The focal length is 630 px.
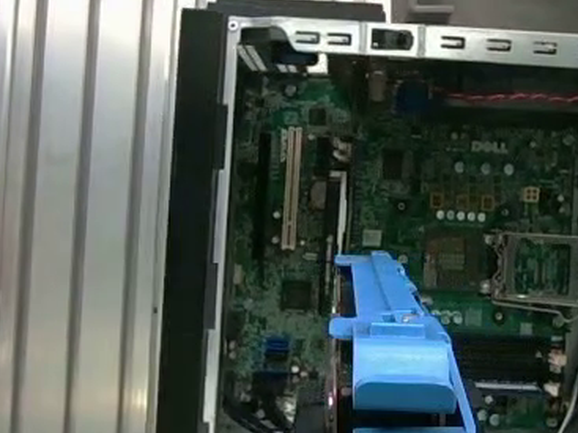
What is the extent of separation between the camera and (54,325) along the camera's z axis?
0.488 metres

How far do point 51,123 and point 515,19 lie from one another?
35.5 cm

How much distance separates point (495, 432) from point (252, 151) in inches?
10.44

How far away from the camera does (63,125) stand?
0.480 m

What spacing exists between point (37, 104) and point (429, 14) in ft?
0.975

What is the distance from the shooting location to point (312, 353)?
1.494 feet

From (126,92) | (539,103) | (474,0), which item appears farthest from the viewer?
(126,92)

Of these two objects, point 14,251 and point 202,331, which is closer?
point 202,331

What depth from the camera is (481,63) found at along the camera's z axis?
288mm

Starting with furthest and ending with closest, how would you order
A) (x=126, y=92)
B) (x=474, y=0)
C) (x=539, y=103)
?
(x=126, y=92)
(x=474, y=0)
(x=539, y=103)

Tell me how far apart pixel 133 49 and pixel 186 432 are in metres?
0.291

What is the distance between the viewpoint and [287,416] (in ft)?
1.454

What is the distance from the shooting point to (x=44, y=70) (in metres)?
0.479

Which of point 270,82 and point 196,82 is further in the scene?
point 270,82

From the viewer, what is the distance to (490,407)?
17.38 inches

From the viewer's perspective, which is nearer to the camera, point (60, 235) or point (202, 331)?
point (202, 331)

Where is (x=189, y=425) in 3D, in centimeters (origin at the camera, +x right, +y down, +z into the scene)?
(-4.5, 9.7, 30.3)

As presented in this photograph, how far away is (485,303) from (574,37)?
0.723ft

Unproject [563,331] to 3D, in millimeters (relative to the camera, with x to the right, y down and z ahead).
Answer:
(197, 83, 440)

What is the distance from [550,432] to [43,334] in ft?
1.245

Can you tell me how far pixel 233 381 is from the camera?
1.487ft

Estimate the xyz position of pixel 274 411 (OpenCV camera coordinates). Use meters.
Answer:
(-0.009, 0.132, 0.438)

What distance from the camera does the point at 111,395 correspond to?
48.7cm
